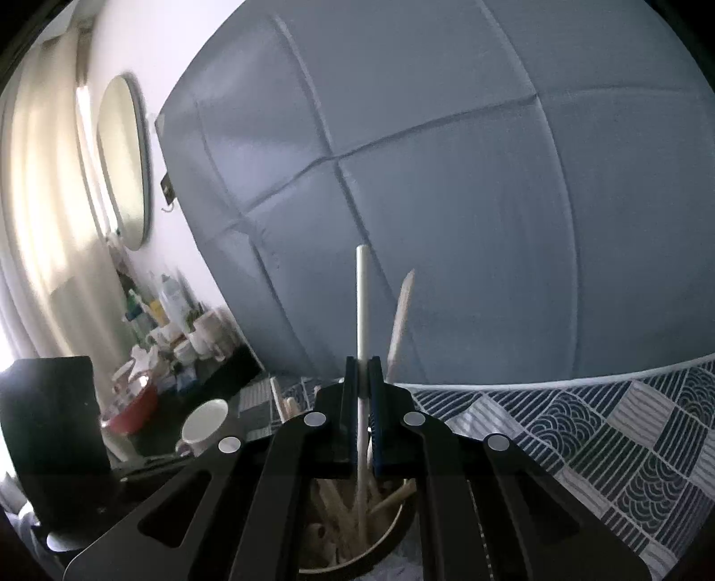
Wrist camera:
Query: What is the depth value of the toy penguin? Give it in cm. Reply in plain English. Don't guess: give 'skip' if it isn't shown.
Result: skip
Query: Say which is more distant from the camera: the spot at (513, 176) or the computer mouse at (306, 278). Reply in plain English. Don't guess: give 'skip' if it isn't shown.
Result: skip
